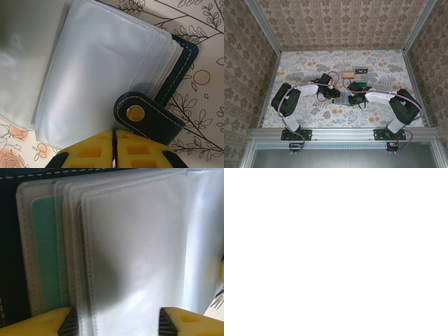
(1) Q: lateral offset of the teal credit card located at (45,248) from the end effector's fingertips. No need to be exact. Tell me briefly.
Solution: About 1 inch left.
